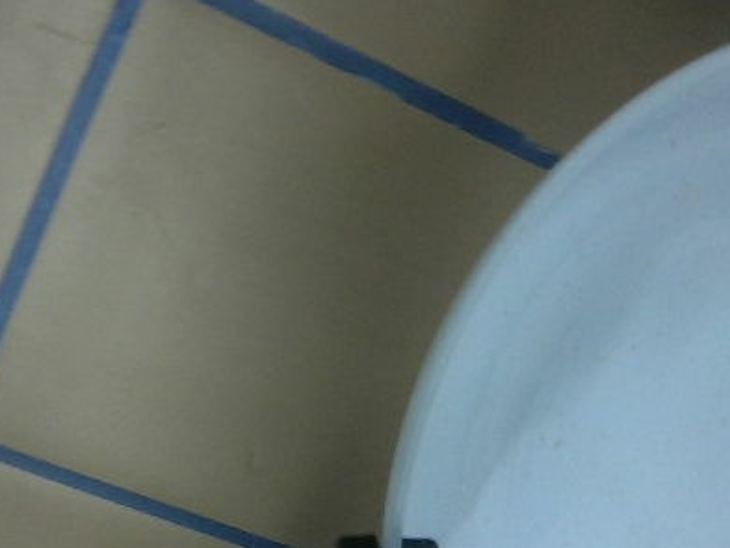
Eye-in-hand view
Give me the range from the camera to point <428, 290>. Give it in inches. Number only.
15.8

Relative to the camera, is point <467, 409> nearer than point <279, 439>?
Yes.

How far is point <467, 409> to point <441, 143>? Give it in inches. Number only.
8.2

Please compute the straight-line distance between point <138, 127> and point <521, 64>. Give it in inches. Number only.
6.4

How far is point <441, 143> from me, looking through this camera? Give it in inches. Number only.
14.8

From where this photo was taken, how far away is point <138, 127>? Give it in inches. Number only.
14.2

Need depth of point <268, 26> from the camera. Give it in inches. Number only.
13.8

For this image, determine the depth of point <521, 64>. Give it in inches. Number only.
14.5

